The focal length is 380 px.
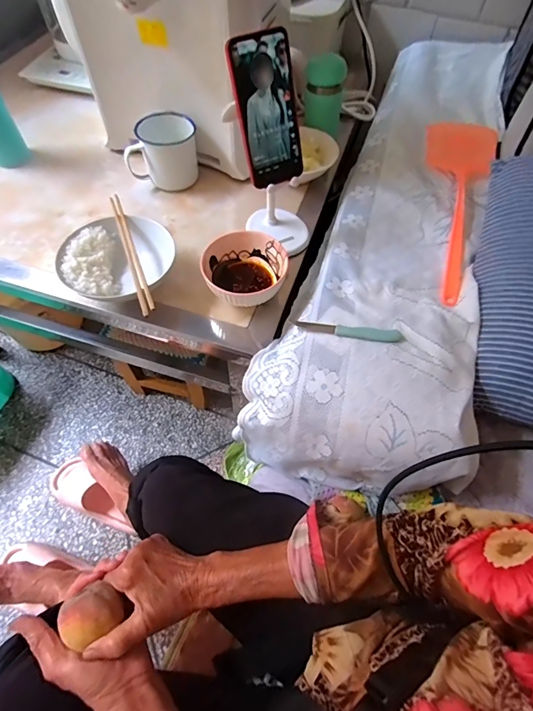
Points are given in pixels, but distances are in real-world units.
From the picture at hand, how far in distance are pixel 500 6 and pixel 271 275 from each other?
2.574 feet

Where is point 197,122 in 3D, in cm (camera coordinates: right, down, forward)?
(-11.5, -39.2, 64.4)

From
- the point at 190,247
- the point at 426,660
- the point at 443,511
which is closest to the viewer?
the point at 426,660

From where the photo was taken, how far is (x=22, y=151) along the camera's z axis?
69.1 cm

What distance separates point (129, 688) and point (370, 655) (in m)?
0.21

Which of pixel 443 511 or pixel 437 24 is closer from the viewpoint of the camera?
pixel 443 511

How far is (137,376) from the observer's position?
950 millimetres

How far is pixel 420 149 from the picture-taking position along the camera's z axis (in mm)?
728

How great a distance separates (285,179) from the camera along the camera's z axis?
0.53 metres

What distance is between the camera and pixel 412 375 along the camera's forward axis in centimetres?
45.9

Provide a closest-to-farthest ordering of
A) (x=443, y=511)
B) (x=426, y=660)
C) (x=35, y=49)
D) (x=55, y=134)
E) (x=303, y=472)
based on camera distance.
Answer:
(x=426, y=660) → (x=443, y=511) → (x=303, y=472) → (x=55, y=134) → (x=35, y=49)

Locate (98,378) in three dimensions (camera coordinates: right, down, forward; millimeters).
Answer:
(-471, 65, 1073)

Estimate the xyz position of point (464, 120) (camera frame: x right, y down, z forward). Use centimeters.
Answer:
(40.0, -47.4, 77.5)

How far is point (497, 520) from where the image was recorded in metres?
0.32

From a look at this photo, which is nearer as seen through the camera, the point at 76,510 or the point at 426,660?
the point at 426,660

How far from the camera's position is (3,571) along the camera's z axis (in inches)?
27.49

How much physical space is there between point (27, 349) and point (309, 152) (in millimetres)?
941

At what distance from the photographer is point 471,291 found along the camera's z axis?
0.54 metres

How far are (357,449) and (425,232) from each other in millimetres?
392

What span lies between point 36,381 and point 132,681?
911mm

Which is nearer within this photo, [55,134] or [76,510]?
[55,134]

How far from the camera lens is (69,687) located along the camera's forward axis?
0.34m

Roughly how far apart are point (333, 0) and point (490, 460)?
0.88 meters
